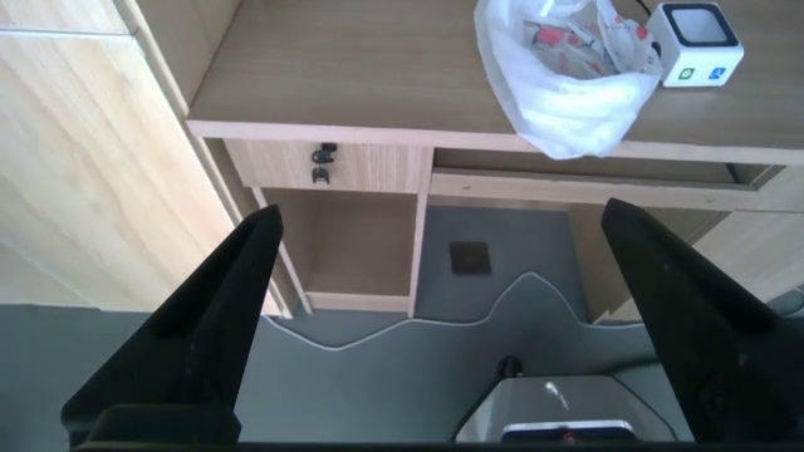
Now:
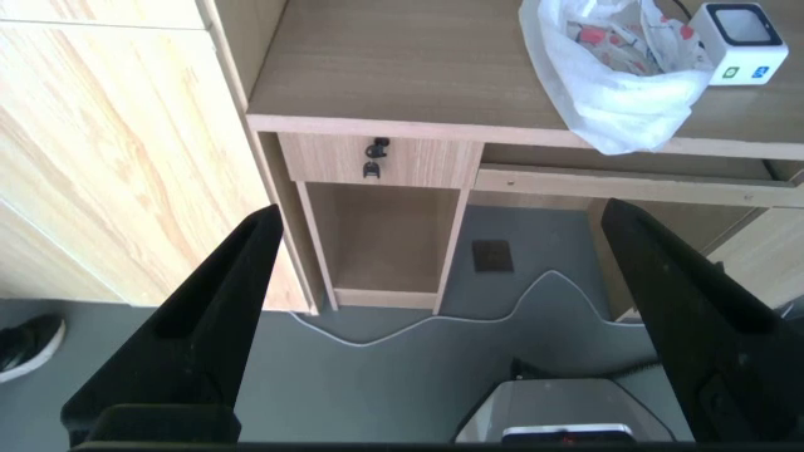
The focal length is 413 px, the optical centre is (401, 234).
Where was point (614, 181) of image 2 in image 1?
[572, 185]
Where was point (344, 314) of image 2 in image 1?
[318, 318]
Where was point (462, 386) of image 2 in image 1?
[435, 390]
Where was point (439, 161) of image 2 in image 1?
[390, 166]
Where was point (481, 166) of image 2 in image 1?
[435, 170]
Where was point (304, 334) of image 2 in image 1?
[280, 338]
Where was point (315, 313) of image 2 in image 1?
[289, 316]
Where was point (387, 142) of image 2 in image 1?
[334, 147]
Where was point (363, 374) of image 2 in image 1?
[335, 379]
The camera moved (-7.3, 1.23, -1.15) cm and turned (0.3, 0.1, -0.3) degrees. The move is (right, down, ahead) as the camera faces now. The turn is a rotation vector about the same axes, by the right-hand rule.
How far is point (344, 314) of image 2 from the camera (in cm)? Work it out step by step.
Match in image 1: (318, 318)
Lens distortion: small
With the camera's turn undone = (318, 318) rotated by (-0.3, -0.1, 0.3) degrees = (317, 320)
Parallax in x = 317 − 344 = -27 px
Pixels from centre = 317 − 401 = -84 px
Depth = (focal length × move right − pixels from centre × move ahead) ÷ parallax = (413 × (-7.3) − (-84) × (-1.15)) ÷ (-27) = (-3014.9 − 96.6) ÷ (-27) = -3111.5 ÷ (-27) = 115.2 cm
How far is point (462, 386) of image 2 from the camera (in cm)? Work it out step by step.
Match in image 1: (435, 390)
Lens distortion: small
With the camera's turn undone = (435, 390) rotated by (-0.3, -0.1, 0.3) degrees = (434, 393)
Parallax in x = 434 − 462 = -28 px
Pixels from centre = 434 − 401 = 33 px
Depth = (focal length × move right − pixels from centre × move ahead) ÷ parallax = (413 × (-7.3) − 33 × (-1.15)) ÷ (-28) = (-3014.9 − (-37.95)) ÷ (-28) = -2976.95 ÷ (-28) = 106.3 cm
